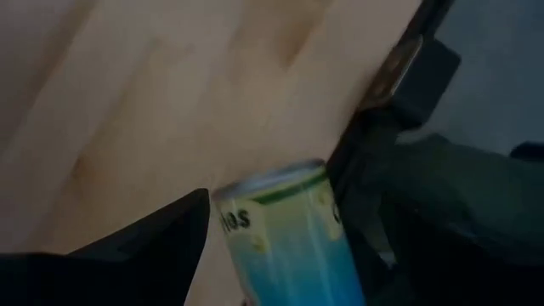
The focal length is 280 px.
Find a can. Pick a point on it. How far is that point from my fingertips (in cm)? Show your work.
Where the fingertips would meet: at (299, 203), depth ≈ 11.0 cm
Can: at (276, 206), depth ≈ 14.3 cm
Forward = object depth - fingertip depth = 14.3 - 11.0 = 3.3 cm
Right of the fingertips ≈ -0.9 cm
Down from the fingertips ≈ 0.7 cm
Total distance = sqrt(forward^2 + right^2 + down^2) = sqrt(3.3^2 + (-0.9)^2 + 0.7^2) = 3.5 cm
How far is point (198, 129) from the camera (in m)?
0.202
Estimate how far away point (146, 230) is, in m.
0.068
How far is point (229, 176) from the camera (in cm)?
20.4
